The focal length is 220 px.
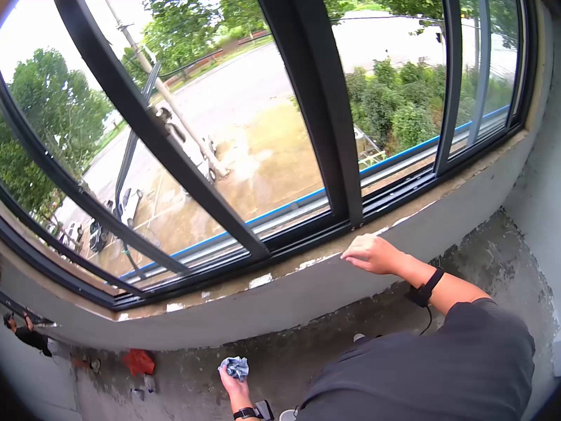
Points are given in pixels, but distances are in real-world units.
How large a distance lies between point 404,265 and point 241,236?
1.367ft

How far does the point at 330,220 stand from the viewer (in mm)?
691

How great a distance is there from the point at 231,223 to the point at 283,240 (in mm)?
231

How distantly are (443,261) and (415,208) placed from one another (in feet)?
3.98

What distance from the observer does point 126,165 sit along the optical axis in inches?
30.86

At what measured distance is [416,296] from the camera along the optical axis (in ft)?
1.32

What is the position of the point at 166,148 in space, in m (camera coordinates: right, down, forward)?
(-0.202, -0.108, 0.333)

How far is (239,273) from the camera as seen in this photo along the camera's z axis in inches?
29.07

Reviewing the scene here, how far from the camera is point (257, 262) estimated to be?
725 millimetres

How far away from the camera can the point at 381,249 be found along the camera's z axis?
44.0 centimetres

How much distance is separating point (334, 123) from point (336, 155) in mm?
84

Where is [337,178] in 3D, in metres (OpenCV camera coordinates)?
(0.137, -0.077, 0.502)

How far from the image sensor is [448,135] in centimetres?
47.8

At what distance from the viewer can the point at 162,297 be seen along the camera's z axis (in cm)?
75.5

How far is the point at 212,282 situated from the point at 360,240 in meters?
0.54

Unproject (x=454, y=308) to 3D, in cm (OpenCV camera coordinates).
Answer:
(31.5, 18.5, 26.7)

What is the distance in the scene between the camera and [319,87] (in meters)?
0.32
